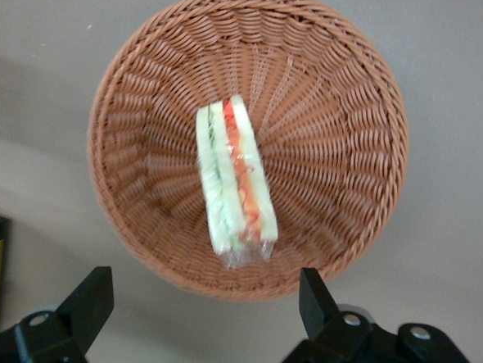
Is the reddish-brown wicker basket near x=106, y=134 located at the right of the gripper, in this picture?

Nope.

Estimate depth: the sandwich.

25.3 cm.

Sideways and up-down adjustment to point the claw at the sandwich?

1.4 cm right, 2.3 cm up.

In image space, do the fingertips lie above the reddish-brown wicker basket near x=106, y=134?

Nope.

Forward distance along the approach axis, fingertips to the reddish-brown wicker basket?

15.5 cm.

